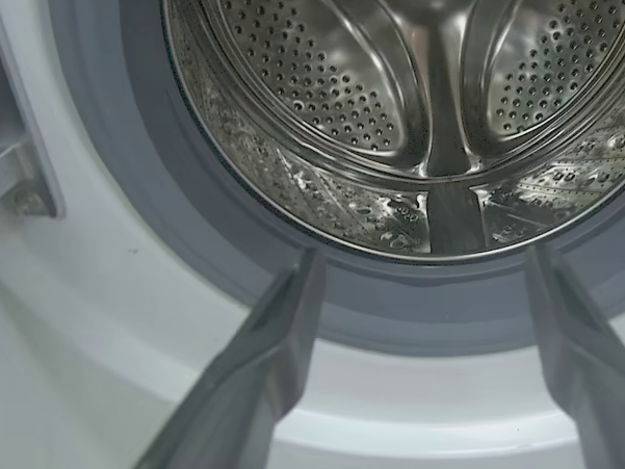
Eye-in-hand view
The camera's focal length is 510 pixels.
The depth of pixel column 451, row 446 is 348 millimetres.
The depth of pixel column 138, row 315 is 336 millimetres.
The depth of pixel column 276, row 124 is 676 millimetres.
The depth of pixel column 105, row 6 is 231 millimetres.
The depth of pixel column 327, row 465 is 371 millimetres.
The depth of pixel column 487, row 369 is 322 millimetres.
